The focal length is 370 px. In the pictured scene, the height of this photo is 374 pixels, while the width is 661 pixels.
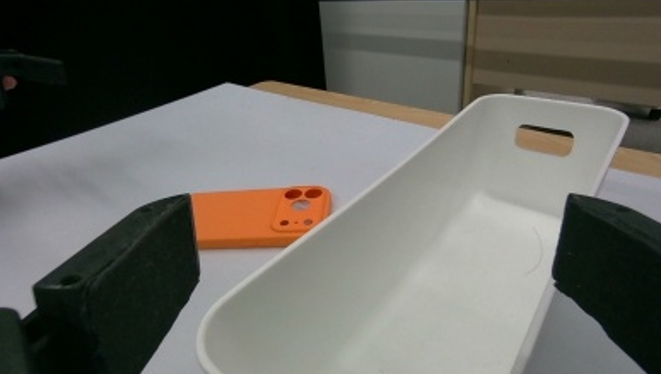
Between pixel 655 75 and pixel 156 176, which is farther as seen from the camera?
pixel 655 75

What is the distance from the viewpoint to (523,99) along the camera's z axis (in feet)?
0.89

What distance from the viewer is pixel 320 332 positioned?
19.4 centimetres

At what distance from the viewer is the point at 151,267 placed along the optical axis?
2.91 inches

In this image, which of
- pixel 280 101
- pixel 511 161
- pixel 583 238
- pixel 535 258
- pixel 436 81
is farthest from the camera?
pixel 436 81

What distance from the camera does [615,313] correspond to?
0.214 feet

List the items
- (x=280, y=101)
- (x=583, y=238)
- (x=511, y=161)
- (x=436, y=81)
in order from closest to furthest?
1. (x=583, y=238)
2. (x=511, y=161)
3. (x=280, y=101)
4. (x=436, y=81)

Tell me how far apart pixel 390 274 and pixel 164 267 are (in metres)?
0.18

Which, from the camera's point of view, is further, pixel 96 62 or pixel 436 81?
pixel 436 81

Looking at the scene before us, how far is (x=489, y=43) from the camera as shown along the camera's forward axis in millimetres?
1342

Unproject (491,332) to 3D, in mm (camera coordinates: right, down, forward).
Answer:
(95, 86, 216)

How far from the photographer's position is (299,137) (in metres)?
0.49

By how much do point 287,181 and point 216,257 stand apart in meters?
0.12

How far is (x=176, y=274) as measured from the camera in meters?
0.08

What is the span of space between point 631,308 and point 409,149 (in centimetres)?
37.6

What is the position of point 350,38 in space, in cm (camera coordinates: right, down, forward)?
(9.5, -68.1, 168.7)

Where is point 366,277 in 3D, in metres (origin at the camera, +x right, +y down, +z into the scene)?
(0.021, 0.053, 0.217)

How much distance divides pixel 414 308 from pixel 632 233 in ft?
0.62

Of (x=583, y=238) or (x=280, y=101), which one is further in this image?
(x=280, y=101)

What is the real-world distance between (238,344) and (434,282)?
0.491 ft

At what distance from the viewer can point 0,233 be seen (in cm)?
37.2

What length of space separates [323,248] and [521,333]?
5.24 inches

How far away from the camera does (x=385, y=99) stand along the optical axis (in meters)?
1.73
